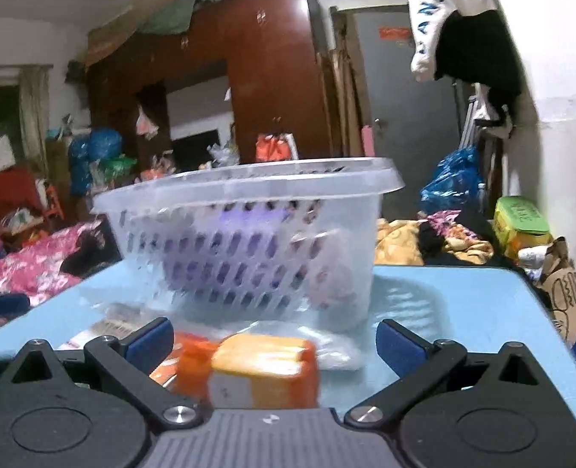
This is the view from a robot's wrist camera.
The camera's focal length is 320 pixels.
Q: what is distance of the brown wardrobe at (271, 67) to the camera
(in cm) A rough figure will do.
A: 231
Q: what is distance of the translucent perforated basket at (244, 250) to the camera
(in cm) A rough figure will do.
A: 25
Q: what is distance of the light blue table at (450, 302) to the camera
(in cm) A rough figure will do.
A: 27
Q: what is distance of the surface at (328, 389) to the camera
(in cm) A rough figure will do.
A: 19
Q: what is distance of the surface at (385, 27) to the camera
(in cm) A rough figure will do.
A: 219
